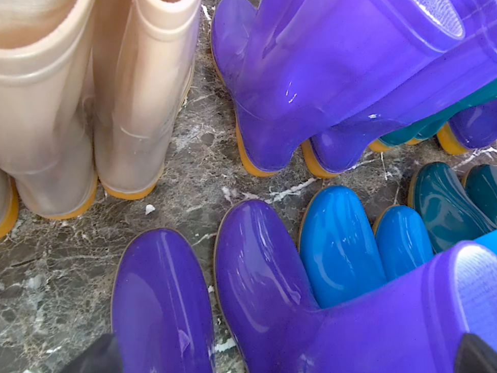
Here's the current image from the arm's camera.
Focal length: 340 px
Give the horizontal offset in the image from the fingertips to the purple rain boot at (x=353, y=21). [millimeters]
right: 44 millimeters
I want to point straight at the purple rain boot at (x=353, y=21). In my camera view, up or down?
up
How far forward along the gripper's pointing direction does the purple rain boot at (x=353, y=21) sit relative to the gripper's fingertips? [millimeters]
approximately 172 millimeters
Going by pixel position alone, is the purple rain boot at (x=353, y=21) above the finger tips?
yes
